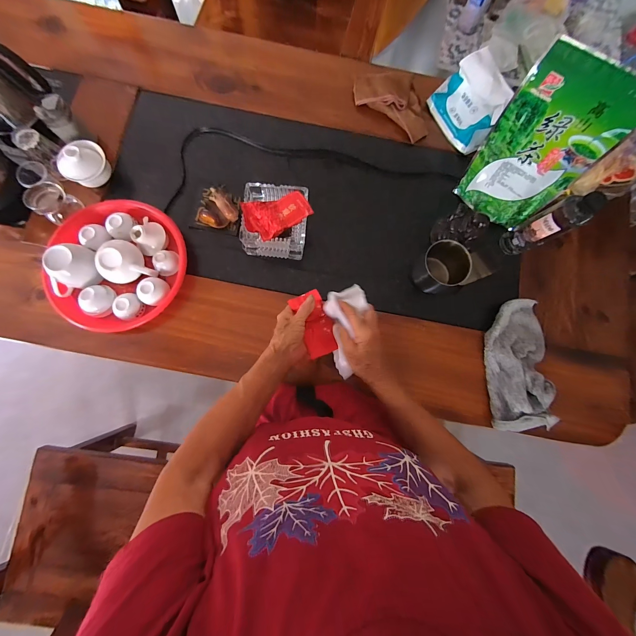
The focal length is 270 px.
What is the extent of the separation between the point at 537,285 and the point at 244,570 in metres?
0.680

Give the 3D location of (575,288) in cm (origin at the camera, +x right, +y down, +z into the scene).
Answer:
(53.4, -6.2, 56.2)

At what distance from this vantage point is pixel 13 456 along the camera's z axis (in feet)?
3.955

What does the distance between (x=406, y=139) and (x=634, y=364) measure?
3.669 feet

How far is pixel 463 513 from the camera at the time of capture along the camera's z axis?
234 millimetres

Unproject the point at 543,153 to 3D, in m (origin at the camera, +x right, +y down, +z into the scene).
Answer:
(0.398, -0.290, 0.478)

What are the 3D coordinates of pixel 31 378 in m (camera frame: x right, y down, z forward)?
(-1.340, 0.282, 1.265)

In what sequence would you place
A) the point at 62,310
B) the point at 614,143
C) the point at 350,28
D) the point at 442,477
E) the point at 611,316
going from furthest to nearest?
the point at 350,28 > the point at 611,316 > the point at 62,310 > the point at 614,143 > the point at 442,477

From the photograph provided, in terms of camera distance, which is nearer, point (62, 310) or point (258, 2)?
point (62, 310)

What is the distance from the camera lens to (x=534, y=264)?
56.5cm

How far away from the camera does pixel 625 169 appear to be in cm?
51.3

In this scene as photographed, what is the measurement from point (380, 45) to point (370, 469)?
1759 mm

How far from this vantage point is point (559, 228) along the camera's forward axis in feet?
1.532

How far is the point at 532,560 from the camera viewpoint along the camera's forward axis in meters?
0.220

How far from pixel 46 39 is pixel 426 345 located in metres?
1.104

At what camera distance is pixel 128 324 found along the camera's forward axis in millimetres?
517

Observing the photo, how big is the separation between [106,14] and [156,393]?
1238 millimetres

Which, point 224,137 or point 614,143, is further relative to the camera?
point 224,137

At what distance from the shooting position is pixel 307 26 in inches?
43.15

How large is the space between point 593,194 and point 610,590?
788mm

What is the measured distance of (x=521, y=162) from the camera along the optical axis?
50.8cm

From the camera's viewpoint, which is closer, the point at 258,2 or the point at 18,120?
the point at 18,120

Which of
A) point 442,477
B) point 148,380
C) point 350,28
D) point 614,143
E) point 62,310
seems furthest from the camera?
point 148,380
